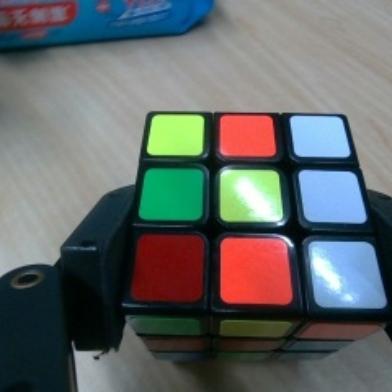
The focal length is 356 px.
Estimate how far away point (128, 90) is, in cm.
19.8
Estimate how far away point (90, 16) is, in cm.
20.0
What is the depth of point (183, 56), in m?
0.22
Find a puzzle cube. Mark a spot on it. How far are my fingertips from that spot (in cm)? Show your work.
Where the fingertips would meet: pixel (236, 216), depth ≈ 11.2 cm
Puzzle cube: pixel (254, 216), depth ≈ 8.1 cm
Ahead = object depth - fingertip depth = 8.1 - 11.2 = -3.1 cm
Right of the fingertips ≈ 0.1 cm
Down from the fingertips ≈ -0.2 cm
Total distance = sqrt(ahead^2 + right^2 + down^2) = sqrt((-3.1)^2 + 0.1^2 + (-0.2)^2) = 3.1 cm
